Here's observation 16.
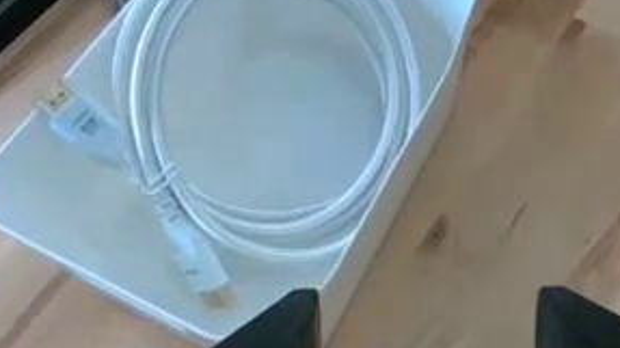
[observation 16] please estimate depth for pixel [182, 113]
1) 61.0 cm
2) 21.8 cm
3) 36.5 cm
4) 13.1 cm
3)
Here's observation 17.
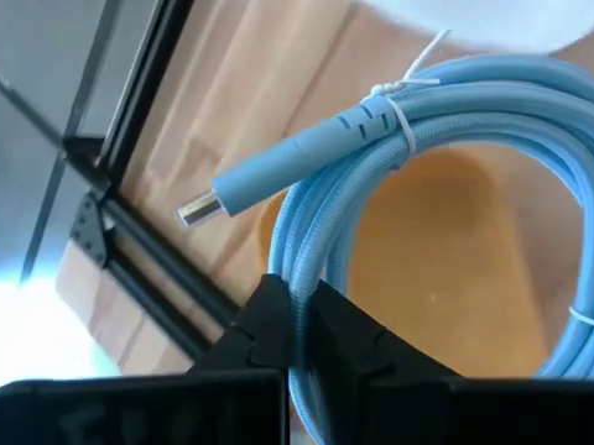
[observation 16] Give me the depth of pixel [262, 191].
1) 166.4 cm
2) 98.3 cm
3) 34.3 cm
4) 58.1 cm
3)
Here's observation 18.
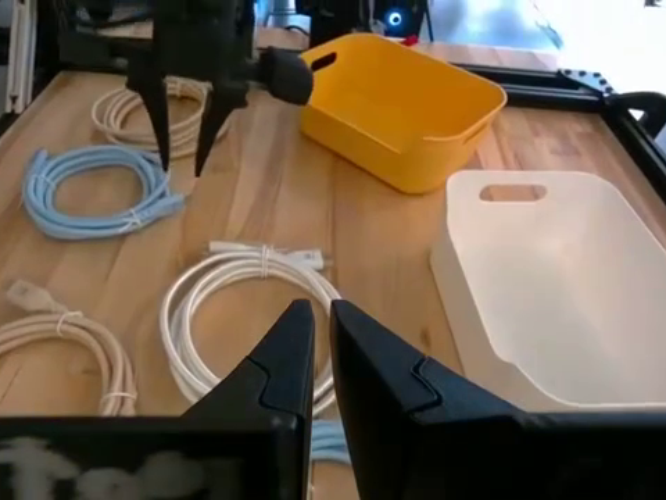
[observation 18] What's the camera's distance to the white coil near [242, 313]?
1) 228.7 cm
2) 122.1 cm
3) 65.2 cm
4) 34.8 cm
4)
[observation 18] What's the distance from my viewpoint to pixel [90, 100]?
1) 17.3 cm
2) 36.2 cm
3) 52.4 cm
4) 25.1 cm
3)
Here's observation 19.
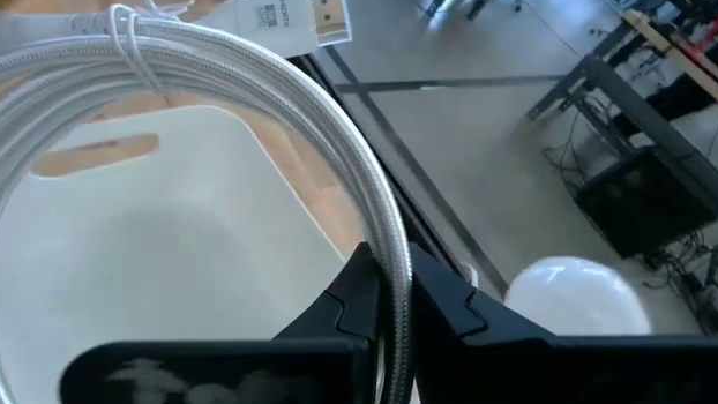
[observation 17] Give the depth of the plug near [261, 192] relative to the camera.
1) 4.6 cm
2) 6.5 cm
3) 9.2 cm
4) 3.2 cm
3)
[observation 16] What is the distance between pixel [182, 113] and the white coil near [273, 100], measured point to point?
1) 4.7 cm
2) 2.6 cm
1)
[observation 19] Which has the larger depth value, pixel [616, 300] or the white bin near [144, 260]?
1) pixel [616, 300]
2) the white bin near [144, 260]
2)
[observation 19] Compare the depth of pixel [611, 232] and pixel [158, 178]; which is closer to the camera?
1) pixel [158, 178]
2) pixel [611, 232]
1)
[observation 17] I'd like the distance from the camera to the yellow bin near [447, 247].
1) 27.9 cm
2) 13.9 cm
1)
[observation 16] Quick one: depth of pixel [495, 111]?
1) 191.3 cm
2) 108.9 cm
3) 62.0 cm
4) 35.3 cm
4)
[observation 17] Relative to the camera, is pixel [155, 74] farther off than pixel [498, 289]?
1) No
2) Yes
2)
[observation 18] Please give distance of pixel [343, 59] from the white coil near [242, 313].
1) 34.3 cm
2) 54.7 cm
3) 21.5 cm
1)
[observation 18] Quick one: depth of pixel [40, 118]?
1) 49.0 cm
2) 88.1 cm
1)
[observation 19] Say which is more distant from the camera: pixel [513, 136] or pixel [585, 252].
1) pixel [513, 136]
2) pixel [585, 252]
1)
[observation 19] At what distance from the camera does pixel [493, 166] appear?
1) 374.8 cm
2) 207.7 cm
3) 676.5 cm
2)
